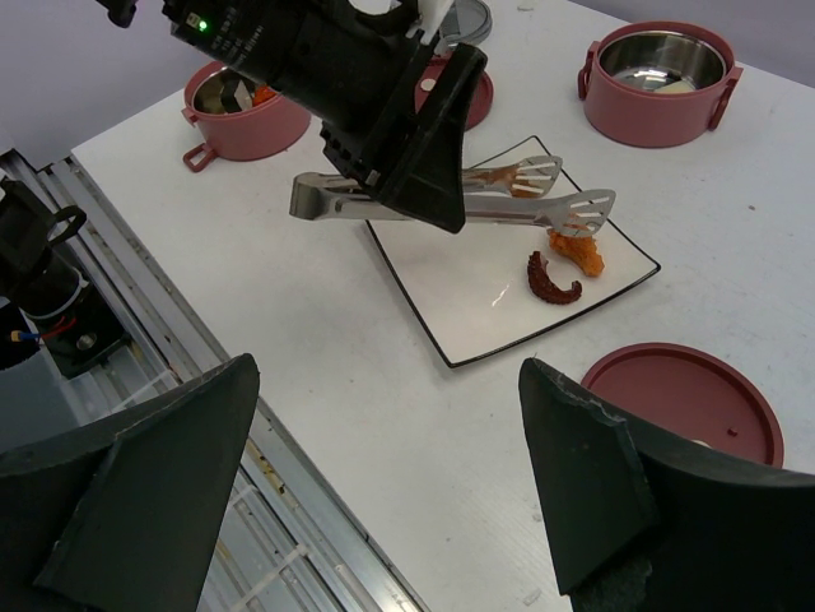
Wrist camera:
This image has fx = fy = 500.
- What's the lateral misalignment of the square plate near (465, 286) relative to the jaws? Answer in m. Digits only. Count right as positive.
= 0.060
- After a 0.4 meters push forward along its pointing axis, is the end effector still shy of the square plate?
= No
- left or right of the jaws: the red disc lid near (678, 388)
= right
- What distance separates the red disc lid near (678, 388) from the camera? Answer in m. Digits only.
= 0.402
